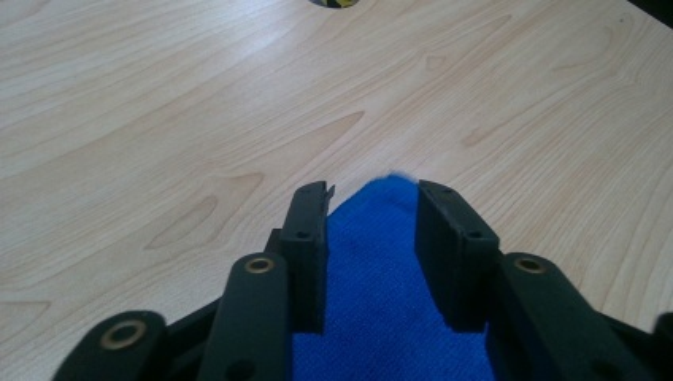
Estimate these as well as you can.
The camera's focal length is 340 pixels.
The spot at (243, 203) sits 0.164 m from the camera.
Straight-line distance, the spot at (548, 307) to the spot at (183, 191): 0.151 m.
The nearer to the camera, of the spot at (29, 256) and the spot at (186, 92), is the spot at (29, 256).
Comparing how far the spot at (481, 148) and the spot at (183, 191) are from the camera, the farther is the spot at (481, 148).
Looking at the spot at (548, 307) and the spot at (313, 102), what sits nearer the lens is the spot at (548, 307).
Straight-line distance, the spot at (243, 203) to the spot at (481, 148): 0.142 m.
